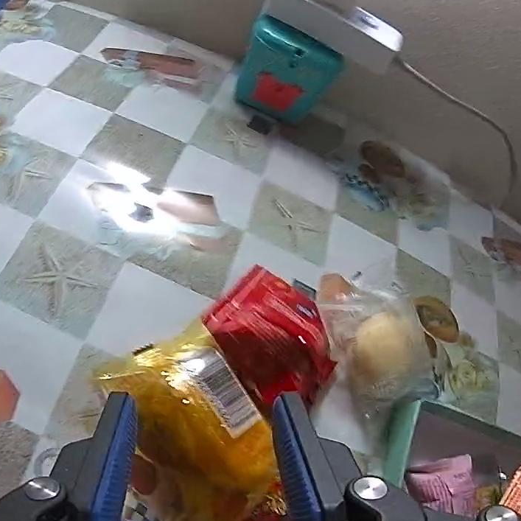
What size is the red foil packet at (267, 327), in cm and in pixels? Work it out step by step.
Actual size ≈ 8.7 cm
Endpoints: (236, 282), (317, 399)
Size in pixels = √((317 - 236)² + (399 - 282)²) = 142 px
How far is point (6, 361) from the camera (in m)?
0.240
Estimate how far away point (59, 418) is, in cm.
23.5
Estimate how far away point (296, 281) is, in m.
0.322
